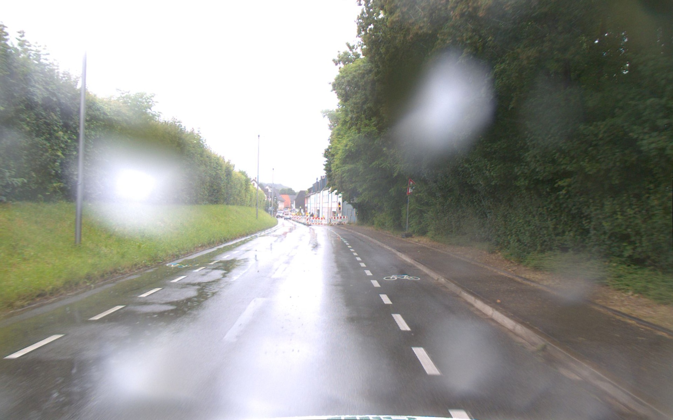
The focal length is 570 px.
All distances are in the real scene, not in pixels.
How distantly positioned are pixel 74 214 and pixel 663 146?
558 inches

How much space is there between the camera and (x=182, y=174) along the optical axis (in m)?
31.8

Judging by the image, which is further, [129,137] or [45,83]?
[129,137]

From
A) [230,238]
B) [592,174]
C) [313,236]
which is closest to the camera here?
[592,174]

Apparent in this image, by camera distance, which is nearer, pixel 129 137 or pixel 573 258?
pixel 573 258

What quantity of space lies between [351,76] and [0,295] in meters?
13.8

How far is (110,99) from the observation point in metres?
20.9

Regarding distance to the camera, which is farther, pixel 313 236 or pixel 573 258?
pixel 313 236

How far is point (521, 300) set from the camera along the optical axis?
8.71 m

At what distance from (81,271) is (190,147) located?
23.0 meters

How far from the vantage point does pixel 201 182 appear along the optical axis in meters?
37.6

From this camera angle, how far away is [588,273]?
10.2 metres

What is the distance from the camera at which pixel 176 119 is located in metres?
29.2

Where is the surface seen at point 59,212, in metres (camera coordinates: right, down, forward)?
(-7.56, 0.14, 15.11)

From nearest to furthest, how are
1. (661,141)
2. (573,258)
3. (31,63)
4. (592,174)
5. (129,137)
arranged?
(661,141) < (592,174) < (573,258) < (31,63) < (129,137)

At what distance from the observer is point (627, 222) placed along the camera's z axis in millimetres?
9748

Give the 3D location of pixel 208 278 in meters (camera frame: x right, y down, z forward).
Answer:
(-2.87, 1.47, 12.17)

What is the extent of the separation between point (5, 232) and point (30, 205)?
4305mm

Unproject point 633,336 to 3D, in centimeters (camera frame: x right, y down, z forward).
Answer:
(326, 138, 633)

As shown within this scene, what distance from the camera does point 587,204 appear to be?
11.2m

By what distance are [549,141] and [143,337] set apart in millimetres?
7738

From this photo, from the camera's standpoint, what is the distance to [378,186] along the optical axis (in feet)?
131

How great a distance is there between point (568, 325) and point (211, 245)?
696 inches
